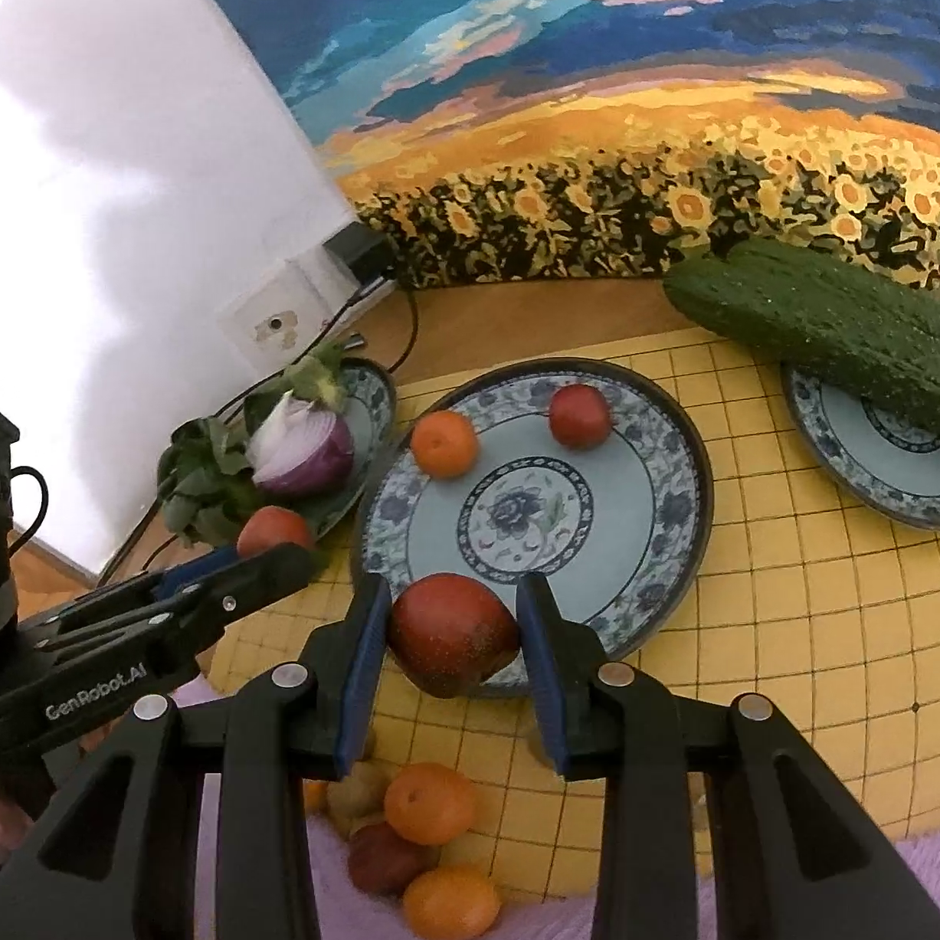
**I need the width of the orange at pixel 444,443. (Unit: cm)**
3.4 centimetres wide.

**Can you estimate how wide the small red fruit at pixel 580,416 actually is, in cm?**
About 2.9 centimetres, judging by the image.

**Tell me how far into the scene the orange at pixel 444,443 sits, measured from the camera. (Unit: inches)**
It's about 9.2 inches away.

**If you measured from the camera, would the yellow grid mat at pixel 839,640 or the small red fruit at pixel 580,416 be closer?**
Looks like the yellow grid mat.

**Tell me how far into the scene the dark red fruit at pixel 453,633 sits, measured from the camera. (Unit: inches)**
About 4.0 inches from the camera.

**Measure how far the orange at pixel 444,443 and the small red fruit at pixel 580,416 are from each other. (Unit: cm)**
Roughly 6.8 centimetres in a straight line.

